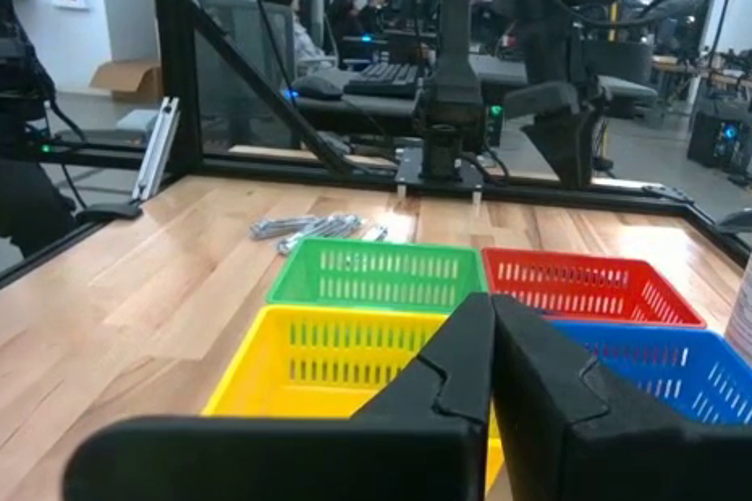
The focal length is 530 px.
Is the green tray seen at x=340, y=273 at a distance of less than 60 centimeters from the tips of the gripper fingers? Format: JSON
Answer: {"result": true}
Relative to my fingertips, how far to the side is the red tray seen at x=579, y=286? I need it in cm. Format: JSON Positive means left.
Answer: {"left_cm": -10.5}
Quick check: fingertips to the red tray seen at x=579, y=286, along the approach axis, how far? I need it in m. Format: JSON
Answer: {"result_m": 0.320}
